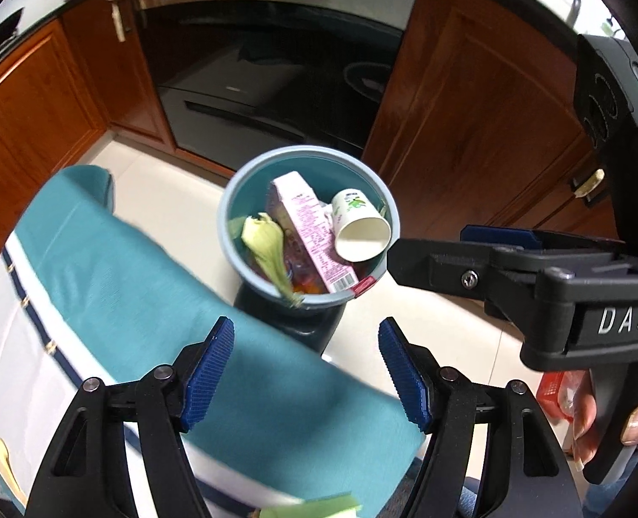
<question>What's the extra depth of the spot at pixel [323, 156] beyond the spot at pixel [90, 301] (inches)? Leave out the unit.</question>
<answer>7</answer>
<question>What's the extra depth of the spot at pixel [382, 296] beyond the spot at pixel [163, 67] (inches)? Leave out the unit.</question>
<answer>13</answer>
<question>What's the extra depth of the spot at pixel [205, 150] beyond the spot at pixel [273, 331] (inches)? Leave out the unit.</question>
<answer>18</answer>
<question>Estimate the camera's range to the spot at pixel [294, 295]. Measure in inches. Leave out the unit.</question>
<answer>11</answer>
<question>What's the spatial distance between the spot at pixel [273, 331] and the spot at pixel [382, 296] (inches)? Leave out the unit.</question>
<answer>23</answer>
